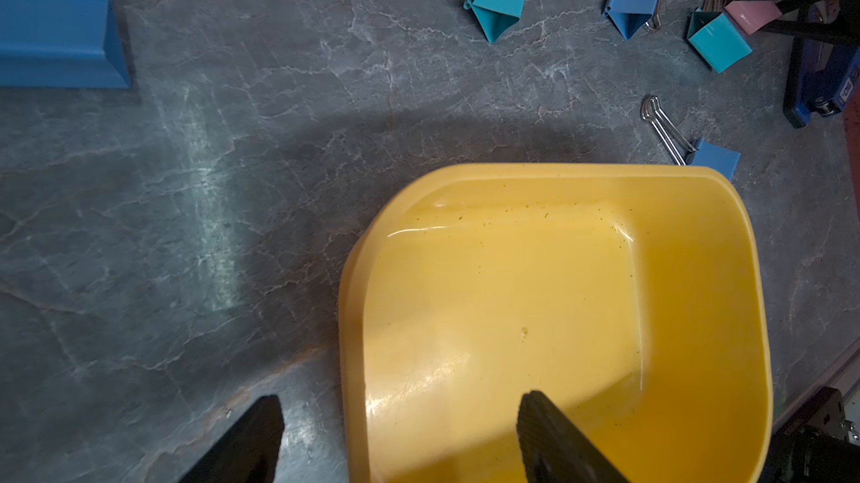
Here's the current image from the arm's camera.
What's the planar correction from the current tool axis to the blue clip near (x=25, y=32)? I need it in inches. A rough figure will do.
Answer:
left: 5 inches; up: 4 inches
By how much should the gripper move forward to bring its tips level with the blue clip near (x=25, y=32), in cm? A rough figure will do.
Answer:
about 6 centimetres
